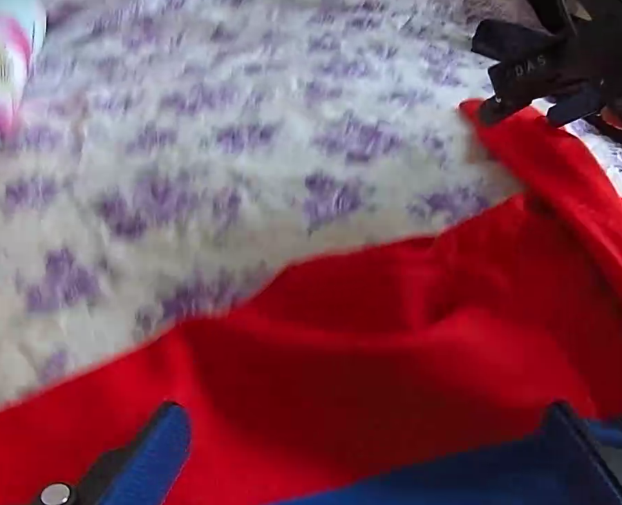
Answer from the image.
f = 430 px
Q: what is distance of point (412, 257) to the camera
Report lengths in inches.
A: It's about 7.2 inches away.
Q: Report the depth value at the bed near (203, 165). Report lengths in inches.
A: I'd say 10.9 inches.
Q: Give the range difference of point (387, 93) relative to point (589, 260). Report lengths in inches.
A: It's 7.6 inches deeper.
